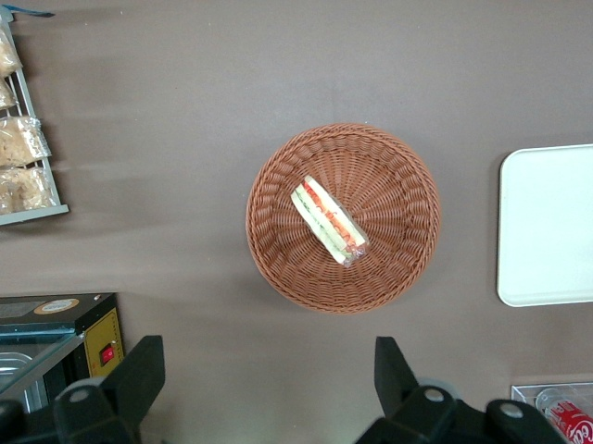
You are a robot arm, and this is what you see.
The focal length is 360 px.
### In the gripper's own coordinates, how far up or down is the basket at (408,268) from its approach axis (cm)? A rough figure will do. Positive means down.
8

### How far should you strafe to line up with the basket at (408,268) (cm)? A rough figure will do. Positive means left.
-19

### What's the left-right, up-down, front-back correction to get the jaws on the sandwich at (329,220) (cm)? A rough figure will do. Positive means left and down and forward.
[-6, 0, 35]

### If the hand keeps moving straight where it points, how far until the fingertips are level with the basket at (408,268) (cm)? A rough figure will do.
39

